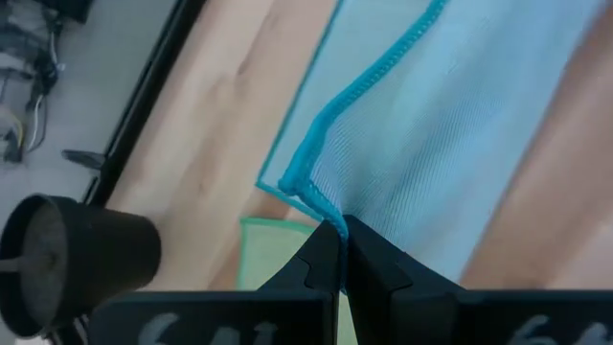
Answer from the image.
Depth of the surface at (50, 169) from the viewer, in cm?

Around 213.0 cm.

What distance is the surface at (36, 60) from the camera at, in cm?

Around 232.9 cm.

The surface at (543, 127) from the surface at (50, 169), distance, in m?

Around 2.746 m.

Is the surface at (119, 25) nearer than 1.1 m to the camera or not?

Nope.

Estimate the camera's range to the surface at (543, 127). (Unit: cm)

Around 19.6 cm.

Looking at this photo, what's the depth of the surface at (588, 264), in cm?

Around 17.9 cm.

